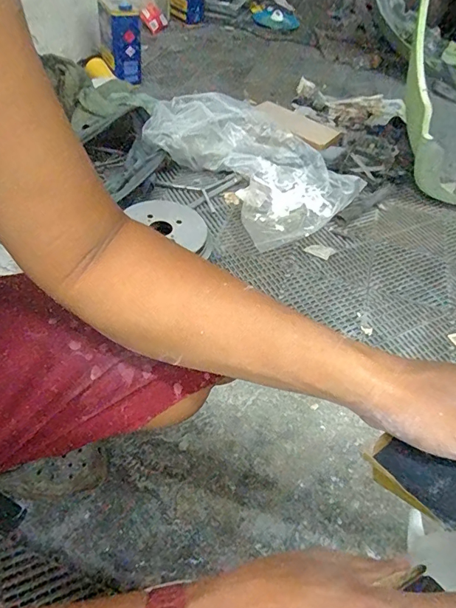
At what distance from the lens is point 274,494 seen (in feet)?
2.396

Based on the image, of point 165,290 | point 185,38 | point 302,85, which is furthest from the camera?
point 185,38

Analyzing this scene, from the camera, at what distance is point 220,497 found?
71.6 centimetres

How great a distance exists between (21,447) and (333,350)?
287mm

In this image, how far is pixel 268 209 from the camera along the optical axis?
1.181 metres

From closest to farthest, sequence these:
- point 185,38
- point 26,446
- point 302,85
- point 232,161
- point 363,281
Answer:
point 26,446
point 363,281
point 232,161
point 302,85
point 185,38

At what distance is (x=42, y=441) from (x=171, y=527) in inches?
14.93

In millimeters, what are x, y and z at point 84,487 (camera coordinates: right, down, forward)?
(-225, 288, 672)

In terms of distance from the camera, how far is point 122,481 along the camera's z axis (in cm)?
71.0

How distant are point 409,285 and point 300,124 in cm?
68.9

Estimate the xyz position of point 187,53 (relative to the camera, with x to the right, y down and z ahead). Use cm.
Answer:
(-17.9, -111.6, 191.0)

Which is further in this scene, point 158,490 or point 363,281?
point 363,281

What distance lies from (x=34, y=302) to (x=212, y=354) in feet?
0.645

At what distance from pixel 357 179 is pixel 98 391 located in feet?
3.621

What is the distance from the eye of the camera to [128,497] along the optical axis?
27.43 inches

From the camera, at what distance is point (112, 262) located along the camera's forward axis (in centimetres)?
32.9

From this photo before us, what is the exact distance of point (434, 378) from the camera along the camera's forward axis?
269 millimetres

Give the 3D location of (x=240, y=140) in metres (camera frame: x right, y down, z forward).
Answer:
(0.035, -0.472, 1.237)

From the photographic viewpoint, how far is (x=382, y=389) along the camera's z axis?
0.896 ft

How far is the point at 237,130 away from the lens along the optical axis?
1236 millimetres

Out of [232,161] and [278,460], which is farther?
[232,161]

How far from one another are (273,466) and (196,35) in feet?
6.417

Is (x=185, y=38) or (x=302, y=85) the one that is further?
(x=185, y=38)
